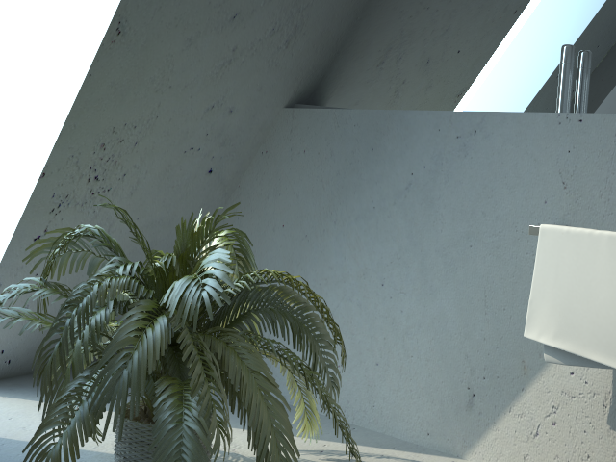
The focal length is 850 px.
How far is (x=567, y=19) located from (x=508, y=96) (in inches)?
13.0

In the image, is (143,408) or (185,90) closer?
(143,408)

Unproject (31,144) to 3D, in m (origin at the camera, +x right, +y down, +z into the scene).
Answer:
(-0.97, -0.30, 3.10)

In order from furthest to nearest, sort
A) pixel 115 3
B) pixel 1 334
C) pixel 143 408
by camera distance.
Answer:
pixel 1 334
pixel 115 3
pixel 143 408

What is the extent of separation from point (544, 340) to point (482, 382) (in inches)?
18.0

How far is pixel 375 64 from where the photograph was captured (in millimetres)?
3377

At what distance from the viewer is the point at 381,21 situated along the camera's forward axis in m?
3.35

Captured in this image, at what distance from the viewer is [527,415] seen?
111 inches

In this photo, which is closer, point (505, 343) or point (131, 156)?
point (505, 343)

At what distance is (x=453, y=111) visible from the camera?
9.81ft

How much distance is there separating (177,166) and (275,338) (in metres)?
0.82

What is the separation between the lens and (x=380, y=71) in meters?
3.36

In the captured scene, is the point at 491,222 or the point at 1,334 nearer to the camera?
the point at 491,222

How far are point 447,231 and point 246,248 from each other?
2.46 feet

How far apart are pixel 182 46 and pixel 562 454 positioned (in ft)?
6.19

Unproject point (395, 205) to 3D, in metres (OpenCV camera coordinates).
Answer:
(0.33, -0.10, 3.18)

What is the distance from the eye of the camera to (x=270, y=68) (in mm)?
3350

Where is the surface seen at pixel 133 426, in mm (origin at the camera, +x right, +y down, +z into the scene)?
(-477, 538, 2397)

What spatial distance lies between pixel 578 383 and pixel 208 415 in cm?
129

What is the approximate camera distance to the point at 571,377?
271 centimetres

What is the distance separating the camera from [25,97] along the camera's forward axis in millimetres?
3124

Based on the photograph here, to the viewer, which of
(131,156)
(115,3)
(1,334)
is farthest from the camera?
(1,334)

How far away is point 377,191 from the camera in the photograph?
323 centimetres
